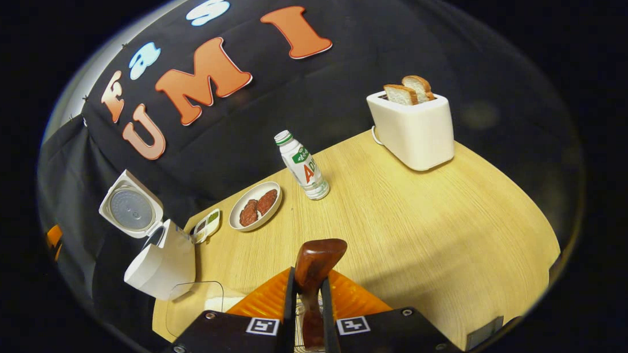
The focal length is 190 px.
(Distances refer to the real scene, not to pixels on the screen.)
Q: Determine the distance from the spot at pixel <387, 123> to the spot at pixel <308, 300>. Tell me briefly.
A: About 38.4 centimeters.
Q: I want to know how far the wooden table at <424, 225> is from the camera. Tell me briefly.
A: 25.3 centimeters.
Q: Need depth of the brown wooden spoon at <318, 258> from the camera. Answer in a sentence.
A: The depth is 9.5 centimeters.
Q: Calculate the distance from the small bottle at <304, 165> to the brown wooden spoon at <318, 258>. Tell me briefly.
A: roughly 31.4 centimeters
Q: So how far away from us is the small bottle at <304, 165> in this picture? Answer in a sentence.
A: The depth is 39.8 centimeters.
